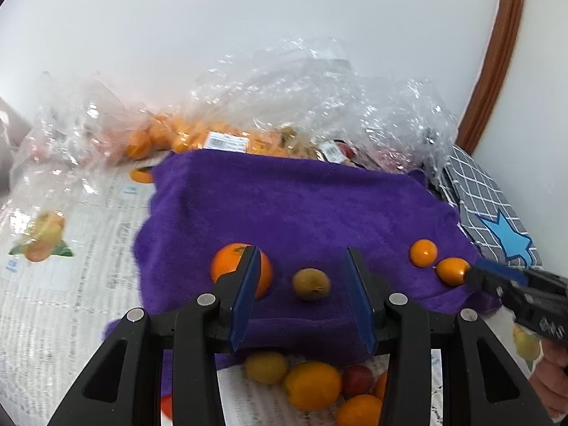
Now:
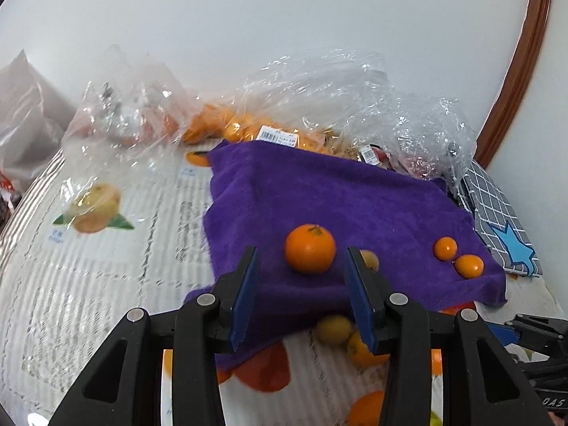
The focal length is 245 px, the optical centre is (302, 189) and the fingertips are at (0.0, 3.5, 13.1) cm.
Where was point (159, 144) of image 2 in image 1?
[98, 165]
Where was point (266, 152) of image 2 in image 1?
[207, 161]
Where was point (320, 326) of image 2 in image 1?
[251, 364]
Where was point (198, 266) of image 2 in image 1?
[128, 292]
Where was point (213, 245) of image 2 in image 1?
[143, 270]
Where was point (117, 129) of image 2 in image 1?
[57, 154]
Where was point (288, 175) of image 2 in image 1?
[232, 183]
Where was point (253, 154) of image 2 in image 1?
[190, 166]
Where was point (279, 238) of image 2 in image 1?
[208, 258]
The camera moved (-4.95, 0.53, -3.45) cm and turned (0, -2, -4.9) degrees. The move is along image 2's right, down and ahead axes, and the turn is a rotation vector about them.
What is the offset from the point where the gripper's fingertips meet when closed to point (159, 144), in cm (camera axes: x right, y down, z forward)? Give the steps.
In image 1: (98, 165)
Lens distortion: too large to triangulate
Estimated depth ≈ 24.7 cm
Right of the camera ≈ -16.7 cm
Down from the camera ≈ -5.3 cm
From the fingertips = (right, down, depth) - fingertips = (-16.7, -5.3, 24.7) - (0.0, 3.5, 13.1) = (-16.7, -8.8, 11.6) cm
Is that point where the fingertips would close? no
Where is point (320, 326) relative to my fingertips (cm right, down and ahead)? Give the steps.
In image 1: (251, 364)
Lens distortion: too large to triangulate
Estimated depth ≈ 15.5 cm
Right of the camera ≈ 1.3 cm
Down from the camera ≈ 9.8 cm
From the fingertips = (right, down, depth) - fingertips = (1.3, 9.8, 15.5) - (0.0, 3.5, 13.1) = (1.3, 6.3, 2.4) cm
Is that point where the fingertips would close? no
